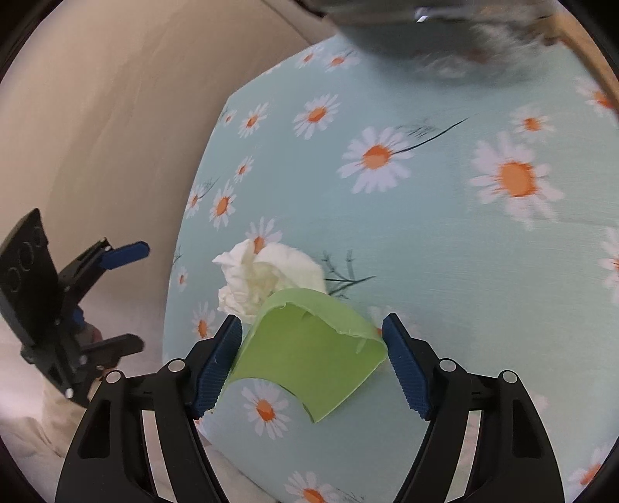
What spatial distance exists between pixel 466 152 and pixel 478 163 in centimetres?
1.2

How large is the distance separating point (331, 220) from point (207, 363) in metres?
0.134

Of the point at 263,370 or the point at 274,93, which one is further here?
the point at 274,93

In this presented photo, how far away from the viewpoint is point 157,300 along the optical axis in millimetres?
368

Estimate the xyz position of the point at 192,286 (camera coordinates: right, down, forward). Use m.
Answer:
(-0.159, 0.040, 0.298)

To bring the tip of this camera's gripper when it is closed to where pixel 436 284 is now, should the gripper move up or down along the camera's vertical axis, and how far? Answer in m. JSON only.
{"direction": "up", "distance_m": 0.021}

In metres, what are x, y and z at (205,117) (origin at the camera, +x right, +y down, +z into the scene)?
(-0.221, -0.299, 0.412)

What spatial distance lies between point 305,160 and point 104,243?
22.7 cm

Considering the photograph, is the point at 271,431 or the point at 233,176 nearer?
the point at 271,431

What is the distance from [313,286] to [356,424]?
103 mm

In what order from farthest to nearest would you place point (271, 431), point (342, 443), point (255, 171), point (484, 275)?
point (255, 171), point (271, 431), point (342, 443), point (484, 275)

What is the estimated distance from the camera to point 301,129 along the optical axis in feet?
0.744

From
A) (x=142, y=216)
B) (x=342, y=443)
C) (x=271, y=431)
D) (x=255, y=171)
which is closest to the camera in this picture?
(x=342, y=443)

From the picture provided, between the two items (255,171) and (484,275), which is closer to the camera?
(484,275)

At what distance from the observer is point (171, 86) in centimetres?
33.5

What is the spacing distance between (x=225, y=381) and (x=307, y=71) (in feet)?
1.148

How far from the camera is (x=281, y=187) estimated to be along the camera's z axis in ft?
0.730

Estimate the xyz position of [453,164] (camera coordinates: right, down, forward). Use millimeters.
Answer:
(96, -61, 127)

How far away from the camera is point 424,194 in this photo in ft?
0.451

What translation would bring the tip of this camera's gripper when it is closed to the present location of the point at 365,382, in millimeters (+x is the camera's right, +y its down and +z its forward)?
(35, 44, 7)

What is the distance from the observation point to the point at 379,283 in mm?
146

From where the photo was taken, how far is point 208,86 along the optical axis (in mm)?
401

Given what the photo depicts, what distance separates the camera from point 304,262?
163 millimetres

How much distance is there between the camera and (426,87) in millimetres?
145

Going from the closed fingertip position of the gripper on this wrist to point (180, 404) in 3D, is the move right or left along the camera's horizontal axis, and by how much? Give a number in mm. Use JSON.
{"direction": "left", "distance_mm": 40}

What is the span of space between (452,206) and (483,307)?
0.207 ft

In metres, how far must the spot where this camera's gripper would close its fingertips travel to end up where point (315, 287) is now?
0.036
